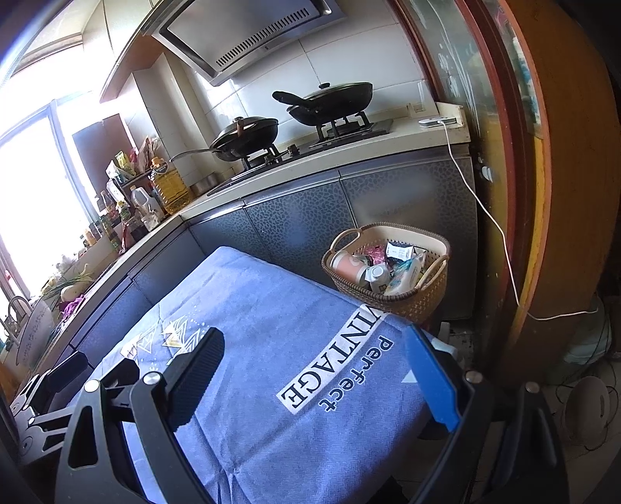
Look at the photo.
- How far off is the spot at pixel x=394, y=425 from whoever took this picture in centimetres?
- approximately 17.5 cm
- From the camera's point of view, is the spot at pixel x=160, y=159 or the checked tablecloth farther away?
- not in frame
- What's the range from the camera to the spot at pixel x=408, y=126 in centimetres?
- approximately 59.0 cm
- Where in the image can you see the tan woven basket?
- x=423, y=301
